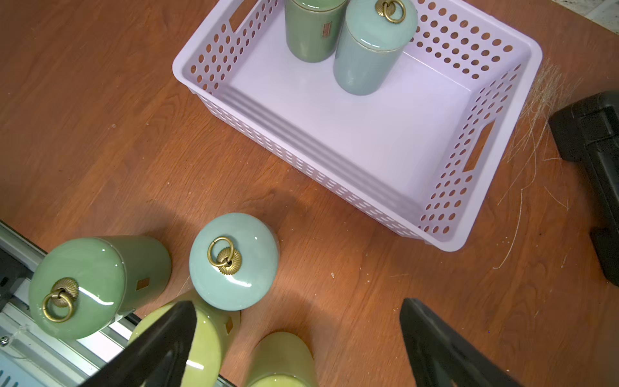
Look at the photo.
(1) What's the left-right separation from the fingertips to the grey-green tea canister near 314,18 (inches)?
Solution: 0.6in to the right.
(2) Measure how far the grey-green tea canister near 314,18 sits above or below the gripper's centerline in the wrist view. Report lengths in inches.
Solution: 5.6in up.
